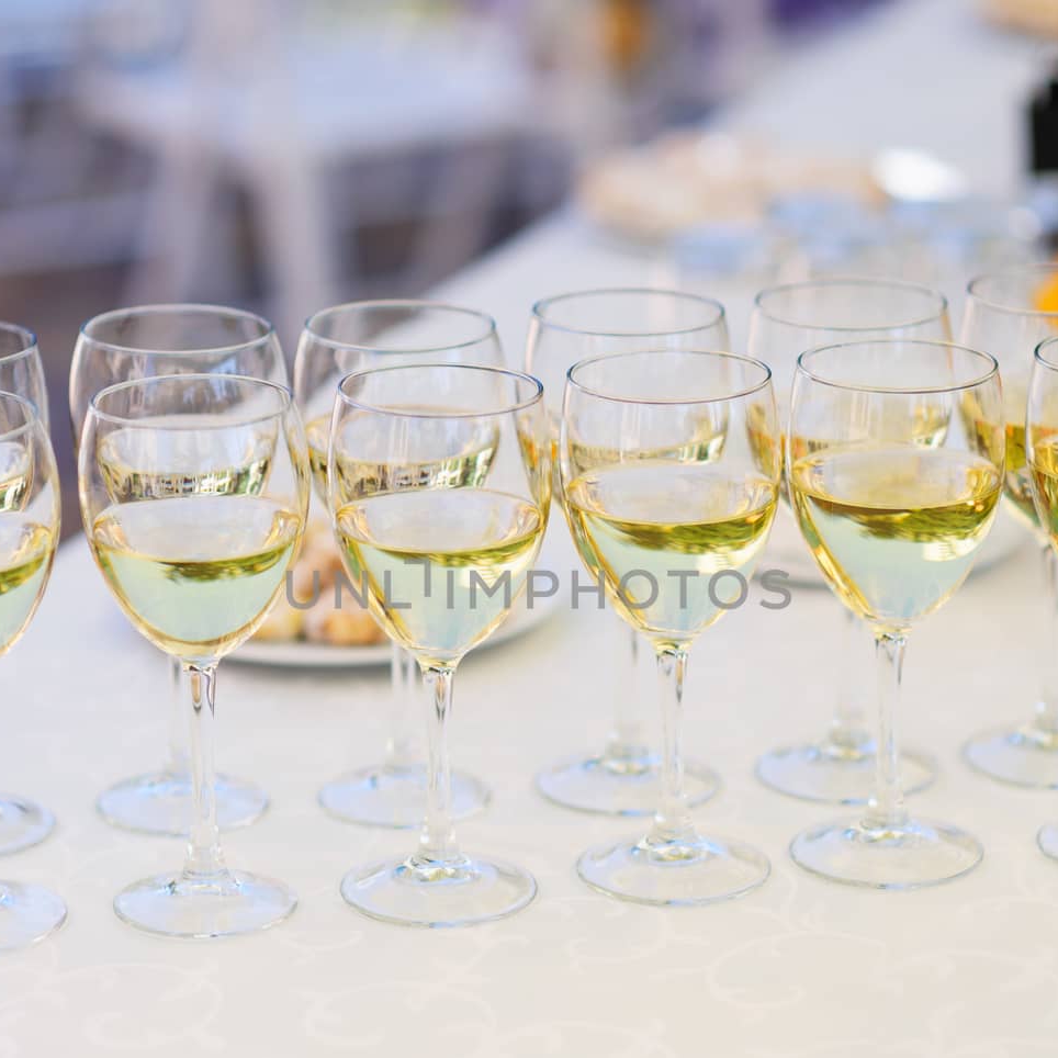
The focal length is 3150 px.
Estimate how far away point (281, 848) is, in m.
1.101
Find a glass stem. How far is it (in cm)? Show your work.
Position in the image: (203, 775)
Edges: (201, 662), (205, 879)
Apparent span = √((205 - 201)² + (879 - 662)²) = 217 px
Actual span ≈ 7.2 cm
Depth = focal length · actual span / apparent span = 3150 · 7.2 / 217 = 104.5 cm
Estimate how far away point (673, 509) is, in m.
1.033
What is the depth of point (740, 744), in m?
1.194
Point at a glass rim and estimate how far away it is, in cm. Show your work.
Position in the image: (170, 378)
Edges: (89, 404), (289, 393)
Apparent span = √((289 - 89)² + (404 - 393)²) = 200 px
Actual span ≈ 6.5 cm
Depth = focal length · actual span / apparent span = 3150 · 6.5 / 200 = 102.4 cm
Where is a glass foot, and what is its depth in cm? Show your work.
Position in the image: (438, 890)
Edges: (340, 892), (533, 890)
Apparent span = √((533 - 340)² + (892 - 890)²) = 193 px
Actual span ≈ 6.5 cm
Depth = focal length · actual span / apparent span = 3150 · 6.5 / 193 = 106.1 cm
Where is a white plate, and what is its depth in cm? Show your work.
Position in the image: (384, 650)
Edges: (229, 661), (556, 604)
Apparent span = √((556 - 229)² + (661 - 604)²) = 332 px
Actual span ≈ 12.9 cm
Depth = focal length · actual span / apparent span = 3150 · 12.9 / 332 = 122.4 cm
